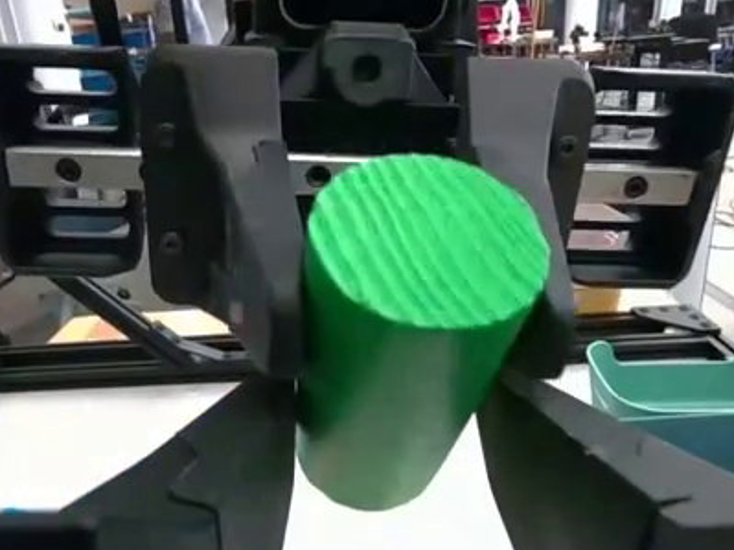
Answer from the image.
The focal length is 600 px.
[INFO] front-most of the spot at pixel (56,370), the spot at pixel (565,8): the spot at pixel (56,370)
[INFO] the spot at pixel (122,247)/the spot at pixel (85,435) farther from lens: the spot at pixel (85,435)
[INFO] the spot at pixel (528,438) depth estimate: 8.5 cm
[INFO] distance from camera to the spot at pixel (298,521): 41.5 cm
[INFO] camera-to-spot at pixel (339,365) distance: 7.7 cm
